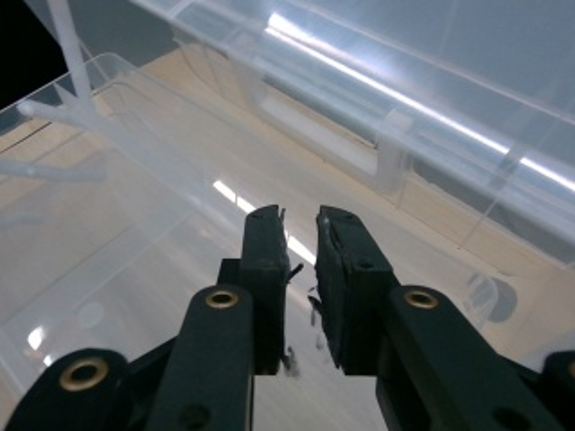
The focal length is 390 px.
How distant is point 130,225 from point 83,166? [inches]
4.3 inches
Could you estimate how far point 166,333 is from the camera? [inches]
13.3 inches
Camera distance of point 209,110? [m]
0.513 meters
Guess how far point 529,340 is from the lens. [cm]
35.4 centimeters
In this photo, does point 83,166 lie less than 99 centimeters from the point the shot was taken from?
yes
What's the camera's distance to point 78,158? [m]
0.450 meters
